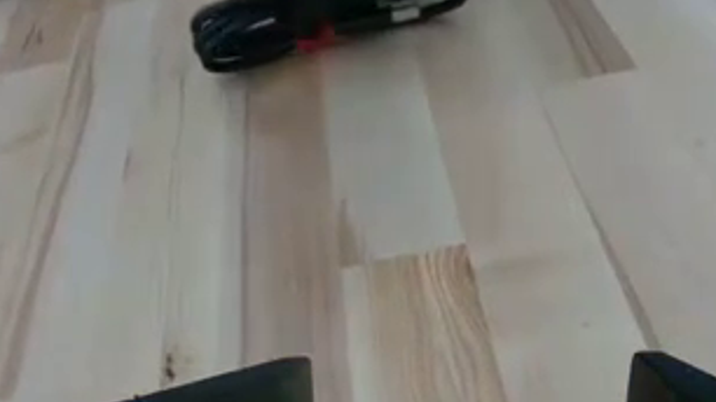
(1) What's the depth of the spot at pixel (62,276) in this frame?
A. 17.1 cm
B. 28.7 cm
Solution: B.
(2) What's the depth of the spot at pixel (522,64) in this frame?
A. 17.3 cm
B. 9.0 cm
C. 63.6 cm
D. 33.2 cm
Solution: D.
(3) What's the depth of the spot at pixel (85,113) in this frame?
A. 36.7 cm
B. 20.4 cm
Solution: A.
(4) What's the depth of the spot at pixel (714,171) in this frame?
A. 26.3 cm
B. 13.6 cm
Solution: A.
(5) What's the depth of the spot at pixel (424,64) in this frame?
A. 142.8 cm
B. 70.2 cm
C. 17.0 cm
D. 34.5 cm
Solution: D.
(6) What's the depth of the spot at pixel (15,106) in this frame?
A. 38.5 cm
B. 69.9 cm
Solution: A.
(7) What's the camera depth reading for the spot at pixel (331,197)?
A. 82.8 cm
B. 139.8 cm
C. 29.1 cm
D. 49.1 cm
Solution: C.
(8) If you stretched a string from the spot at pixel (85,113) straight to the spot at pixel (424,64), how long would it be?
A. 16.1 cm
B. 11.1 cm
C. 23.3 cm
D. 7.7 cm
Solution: A.
